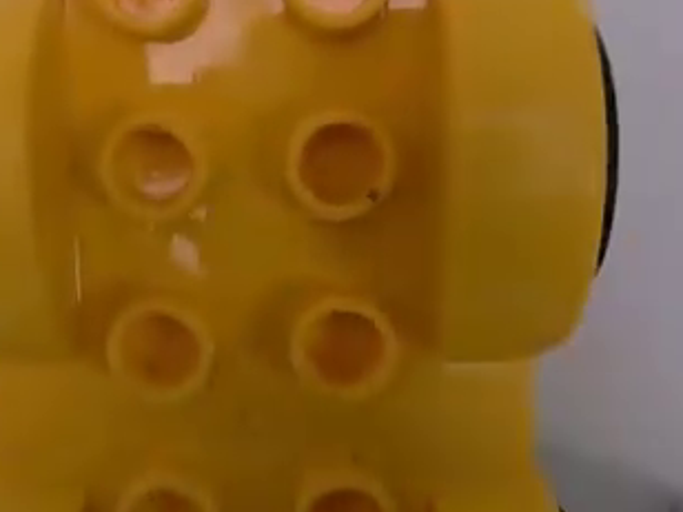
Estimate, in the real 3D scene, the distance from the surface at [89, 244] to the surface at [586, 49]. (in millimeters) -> 43
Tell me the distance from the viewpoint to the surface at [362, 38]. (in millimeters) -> 73
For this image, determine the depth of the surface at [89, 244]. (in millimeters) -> 73
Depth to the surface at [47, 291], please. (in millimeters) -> 68
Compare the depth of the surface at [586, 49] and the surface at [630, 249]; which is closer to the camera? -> surface at [586, 49]
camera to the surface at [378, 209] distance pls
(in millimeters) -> 74
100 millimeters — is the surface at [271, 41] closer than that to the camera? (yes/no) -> Yes.
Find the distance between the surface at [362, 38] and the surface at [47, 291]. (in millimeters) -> 33
